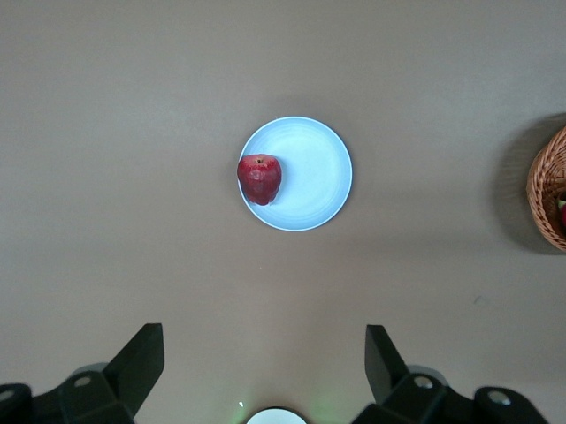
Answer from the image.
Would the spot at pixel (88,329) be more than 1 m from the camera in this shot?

No.

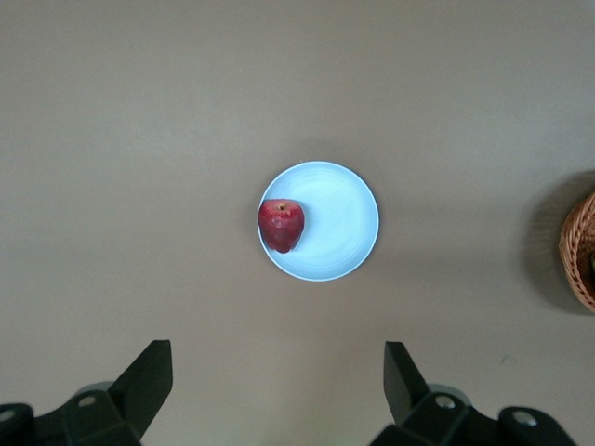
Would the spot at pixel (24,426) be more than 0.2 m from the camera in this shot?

No.

